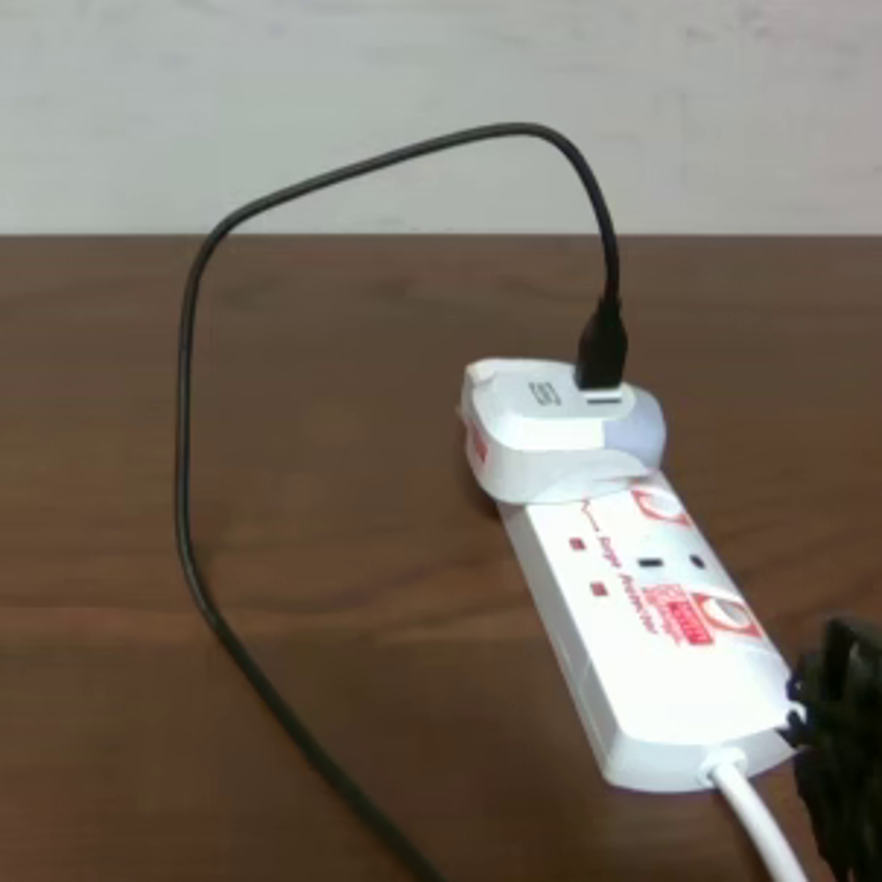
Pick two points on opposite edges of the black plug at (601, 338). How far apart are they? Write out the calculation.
Physical size ≈ 3.3 cm
Endpoints: (601, 302), (601, 389)
Size in the image = 389 − 302 = 87 px
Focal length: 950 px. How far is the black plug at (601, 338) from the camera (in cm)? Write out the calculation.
Depth = focal length × physical size ÷ size in the image = 950 × 3.3 ÷ 87 = 36.0 cm
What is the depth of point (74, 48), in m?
0.544
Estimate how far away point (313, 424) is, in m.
0.427
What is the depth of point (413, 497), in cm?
38.5
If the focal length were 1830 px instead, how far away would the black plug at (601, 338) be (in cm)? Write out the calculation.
Depth = focal length × physical size ÷ size in the image = 1830 × 3.3 ÷ 87 = 69.4 cm
